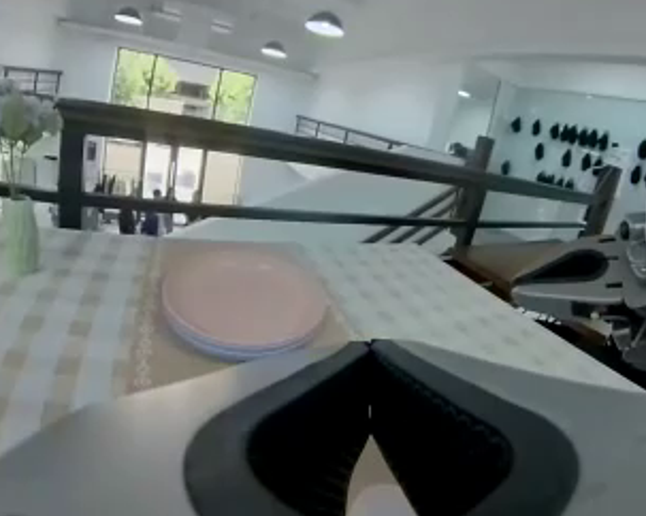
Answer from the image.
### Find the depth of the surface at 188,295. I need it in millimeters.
519 millimeters

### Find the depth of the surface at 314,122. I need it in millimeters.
5431 millimeters

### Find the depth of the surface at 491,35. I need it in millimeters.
2720 millimeters

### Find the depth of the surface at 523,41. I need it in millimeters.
2434 millimeters

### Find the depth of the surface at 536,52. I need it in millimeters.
2343 millimeters

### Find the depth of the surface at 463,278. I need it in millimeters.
847 millimeters

